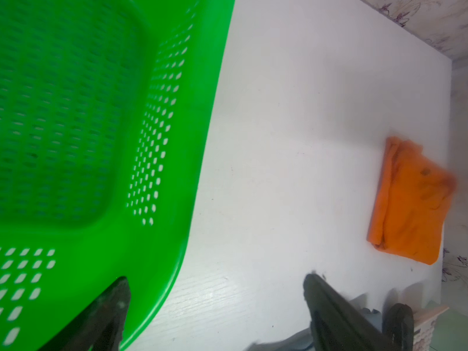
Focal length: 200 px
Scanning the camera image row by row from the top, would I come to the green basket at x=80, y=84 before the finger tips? yes
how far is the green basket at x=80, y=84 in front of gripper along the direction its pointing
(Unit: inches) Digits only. 4.3
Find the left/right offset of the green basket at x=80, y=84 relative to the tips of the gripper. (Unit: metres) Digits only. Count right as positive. -0.112
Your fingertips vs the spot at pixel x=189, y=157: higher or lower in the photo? lower
